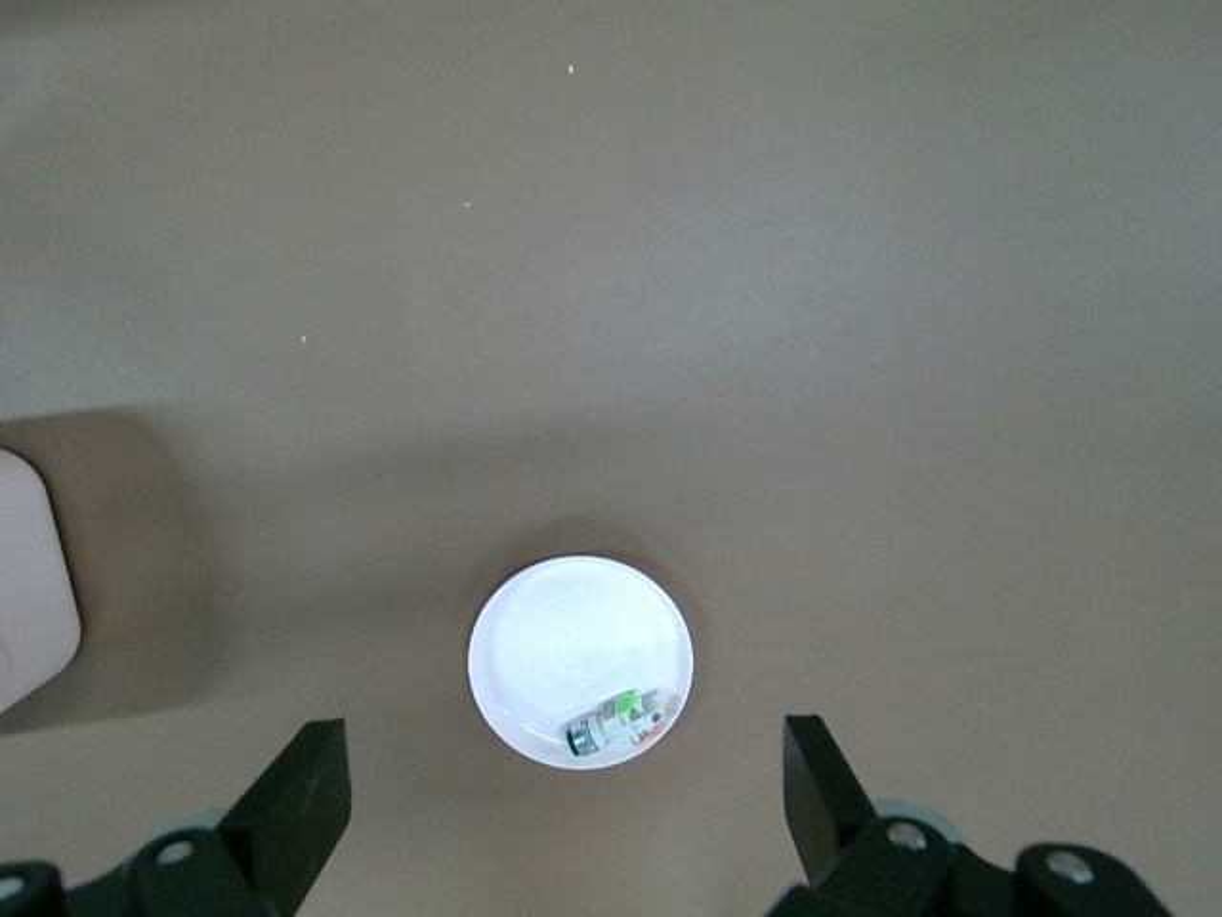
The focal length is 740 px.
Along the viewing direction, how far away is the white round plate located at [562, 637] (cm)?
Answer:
61.5 centimeters
